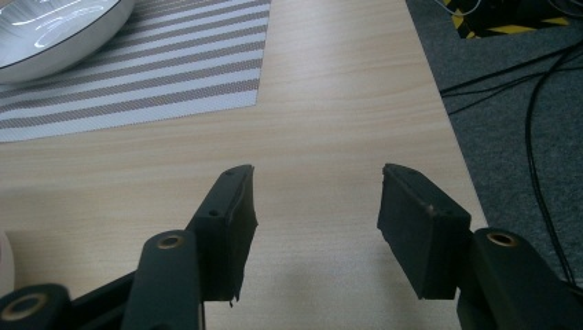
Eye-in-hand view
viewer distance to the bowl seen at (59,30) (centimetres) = 33.2
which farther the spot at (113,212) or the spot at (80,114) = spot at (80,114)
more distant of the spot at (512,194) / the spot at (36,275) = spot at (512,194)
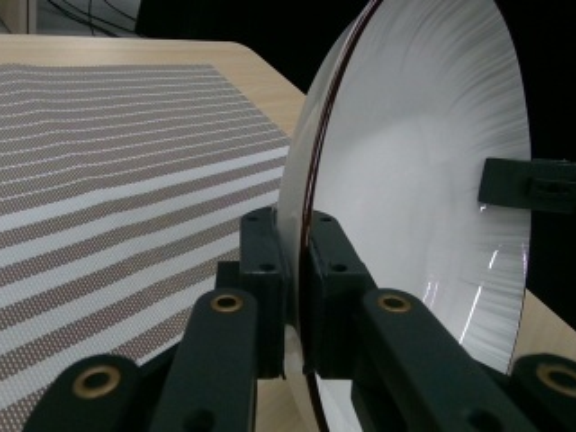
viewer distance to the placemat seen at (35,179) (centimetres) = 23.7
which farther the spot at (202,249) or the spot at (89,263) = spot at (202,249)
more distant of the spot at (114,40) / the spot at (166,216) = spot at (114,40)
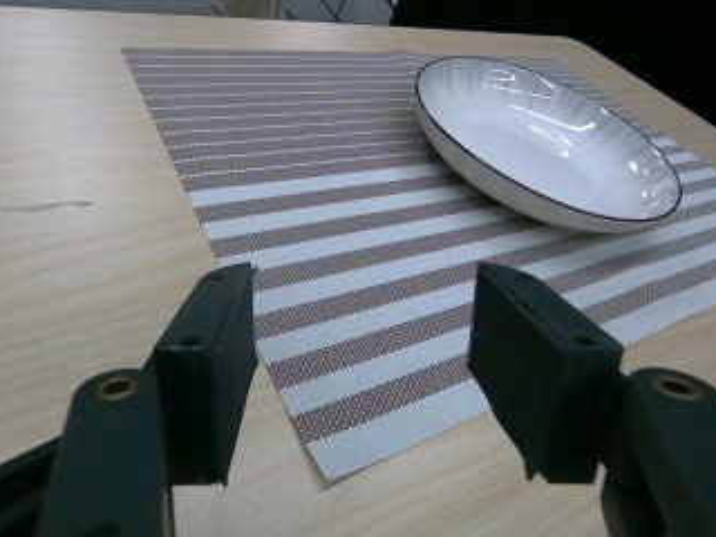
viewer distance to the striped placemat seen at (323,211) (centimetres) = 25.4
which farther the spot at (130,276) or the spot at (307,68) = spot at (307,68)
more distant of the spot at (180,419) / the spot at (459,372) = spot at (459,372)
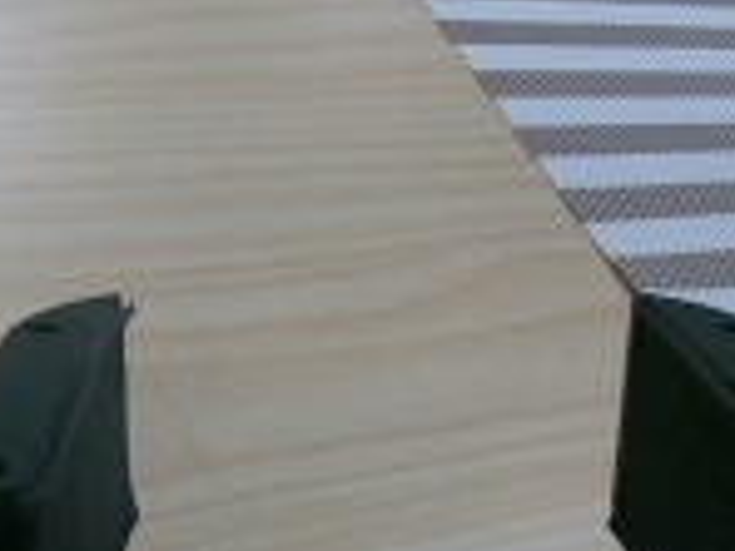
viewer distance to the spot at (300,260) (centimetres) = 20.9
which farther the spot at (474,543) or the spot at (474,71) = spot at (474,71)
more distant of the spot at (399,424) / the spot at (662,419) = spot at (399,424)
